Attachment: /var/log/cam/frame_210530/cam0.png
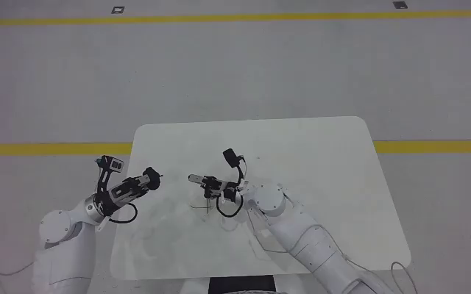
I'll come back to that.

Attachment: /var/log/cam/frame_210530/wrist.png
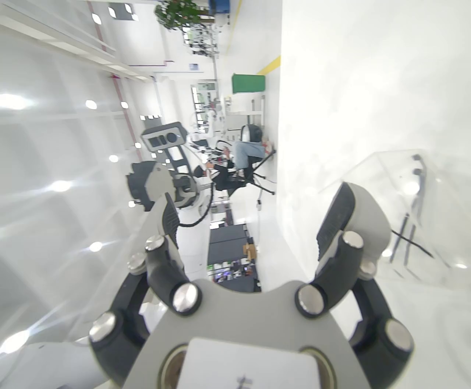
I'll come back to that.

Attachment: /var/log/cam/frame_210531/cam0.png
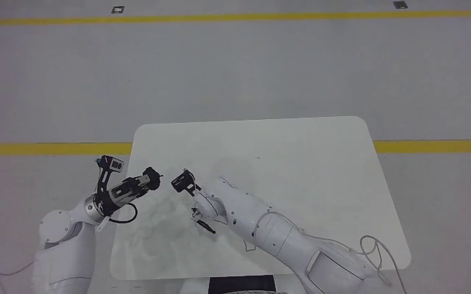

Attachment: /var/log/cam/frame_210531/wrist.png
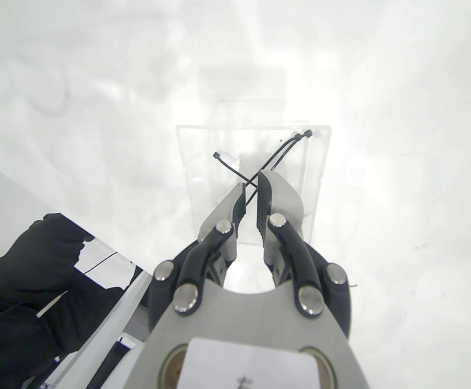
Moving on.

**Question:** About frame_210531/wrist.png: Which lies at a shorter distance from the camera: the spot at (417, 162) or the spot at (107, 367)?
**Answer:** The spot at (417, 162), it seems.

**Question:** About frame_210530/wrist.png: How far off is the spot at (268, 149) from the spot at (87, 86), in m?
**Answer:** My estimate is 6.03 meters.

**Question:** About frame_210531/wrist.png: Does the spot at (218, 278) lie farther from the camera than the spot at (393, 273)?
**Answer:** no

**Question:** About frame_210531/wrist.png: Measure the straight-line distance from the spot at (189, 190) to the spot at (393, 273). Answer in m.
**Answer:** About 0.23 meters.

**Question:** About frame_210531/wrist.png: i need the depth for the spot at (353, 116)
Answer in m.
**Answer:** It's roughly 0.12 meters from the lens.

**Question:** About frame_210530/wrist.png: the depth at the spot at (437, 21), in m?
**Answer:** The spot at (437, 21) sits about 0.11 meters away.

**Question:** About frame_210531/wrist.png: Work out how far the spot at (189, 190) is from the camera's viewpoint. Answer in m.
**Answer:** The spot at (189, 190) sits about 0.17 meters away.

